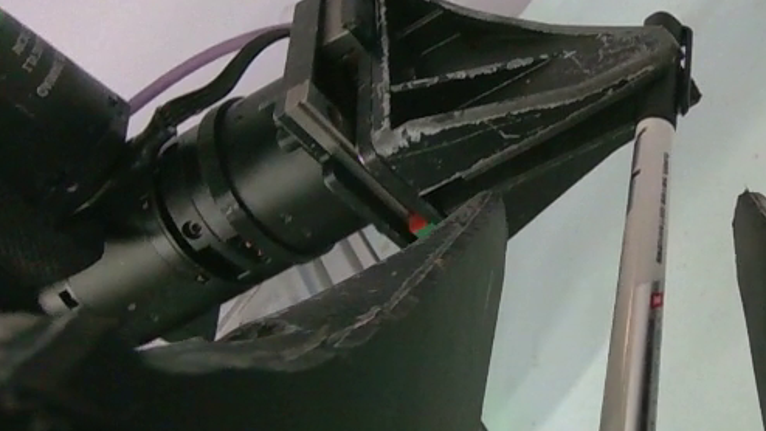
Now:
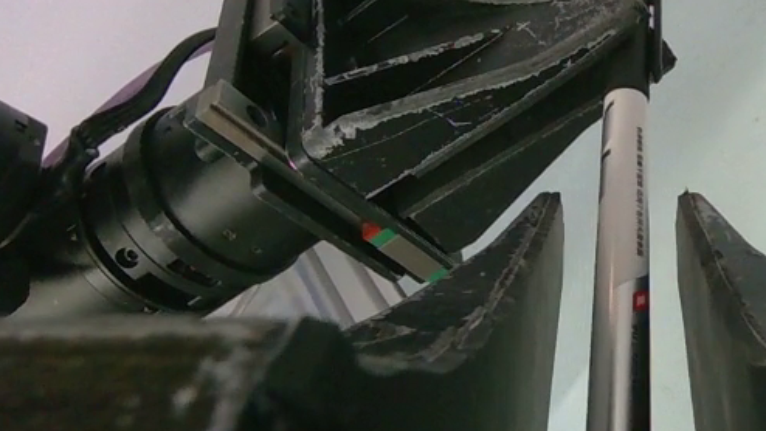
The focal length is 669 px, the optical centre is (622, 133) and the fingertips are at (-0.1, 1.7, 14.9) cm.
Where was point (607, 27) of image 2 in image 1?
[646, 63]
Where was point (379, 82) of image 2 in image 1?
[436, 93]
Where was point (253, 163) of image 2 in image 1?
[325, 155]
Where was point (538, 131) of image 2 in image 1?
[576, 148]
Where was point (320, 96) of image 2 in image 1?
[387, 101]
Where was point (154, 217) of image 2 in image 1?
[221, 195]
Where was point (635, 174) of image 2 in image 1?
[659, 193]
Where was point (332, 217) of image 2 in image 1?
[385, 209]
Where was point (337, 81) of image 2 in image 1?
[401, 89]
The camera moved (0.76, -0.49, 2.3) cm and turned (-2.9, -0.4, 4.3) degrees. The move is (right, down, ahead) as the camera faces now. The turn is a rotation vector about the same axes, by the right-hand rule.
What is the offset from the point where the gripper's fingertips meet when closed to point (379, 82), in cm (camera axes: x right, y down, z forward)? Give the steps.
In image 1: (436, 93)
Lens distortion: small
Corrected for the turn = (436, 93) rotated by (2.9, 0.4, -4.3) degrees = (437, 73)
Parallax in x = 437 - 379 = 58 px
Pixels from centre = 437 - 622 = -185 px
Depth = (focal length * move right - pixels from centre * move ahead) / parallax = (669 * 0.76 - (-185) * 2.3) / 58 = (508.44 - (-425.5)) / 58 = 933.94 / 58 = 16.1 cm
Right of the camera = (x - centre x) * depth / focal length = (379 - 622) * 16.1 / 669 = -5.8 cm
Down from the camera = (y - centre y) * depth / focal length = (82 - 133) * 16.1 / 669 = -1.2 cm
Offset = (right, down, depth) - fingertips = (-5.8, -1.2, 16.1) - (-0.1, 1.7, 14.9) = (-5.7, -2.9, 1.2) cm
Between the fingers? no
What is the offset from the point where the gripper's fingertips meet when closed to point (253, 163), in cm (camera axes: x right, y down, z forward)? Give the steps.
In image 1: (325, 155)
Lens distortion: small
Corrected for the turn = (325, 155) rotated by (2.9, 0.4, -4.3) degrees = (332, 143)
Parallax in x = 332 - 253 = 79 px
Pixels from centre = 332 - 622 = -290 px
Depth = (focal length * move right - pixels from centre * move ahead) / parallax = (669 * 0.76 - (-290) * 2.3) / 79 = (508.44 - (-667)) / 79 = 1175.44 / 79 = 14.9 cm
Right of the camera = (x - centre x) * depth / focal length = (253 - 622) * 14.9 / 669 = -8.2 cm
Down from the camera = (y - centre y) * depth / focal length = (163 - 133) * 14.9 / 669 = 0.7 cm
Offset = (right, down, depth) - fingertips = (-8.2, 0.7, 14.9) - (-0.1, 1.7, 14.9) = (-8.1, -1.0, 0.0) cm
Between the fingers? no
